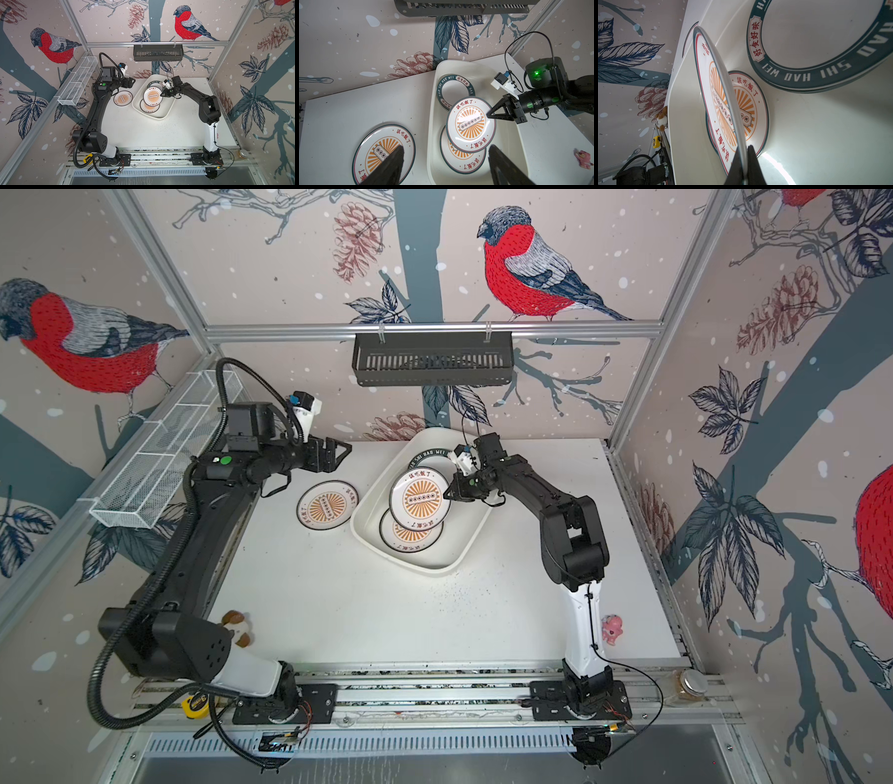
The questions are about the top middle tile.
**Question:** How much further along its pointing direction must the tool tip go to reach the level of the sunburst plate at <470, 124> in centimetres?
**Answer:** 21.6 cm

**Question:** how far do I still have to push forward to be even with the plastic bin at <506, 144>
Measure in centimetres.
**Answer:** 21.1 cm

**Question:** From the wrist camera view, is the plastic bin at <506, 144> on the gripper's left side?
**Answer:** no

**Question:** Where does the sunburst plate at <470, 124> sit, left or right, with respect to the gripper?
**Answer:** right

